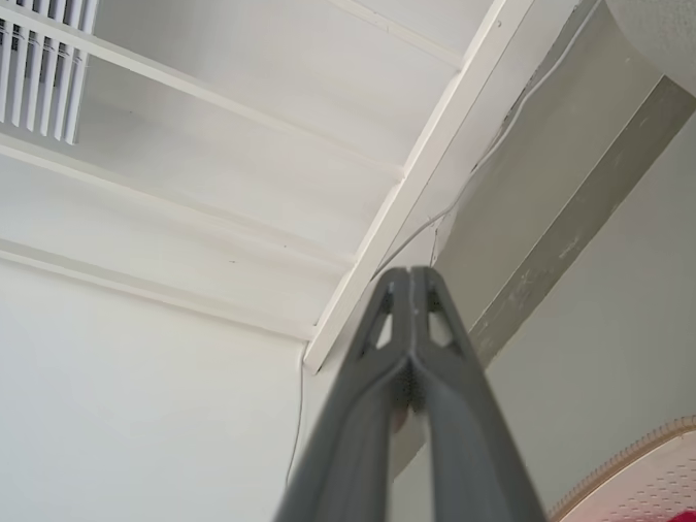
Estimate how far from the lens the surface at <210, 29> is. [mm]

Close to 875 mm.

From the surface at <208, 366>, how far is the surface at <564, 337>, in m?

approx 0.618 m

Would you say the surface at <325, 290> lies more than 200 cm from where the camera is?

No.

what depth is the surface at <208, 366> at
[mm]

Depth: 949 mm.

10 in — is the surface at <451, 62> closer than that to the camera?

No.

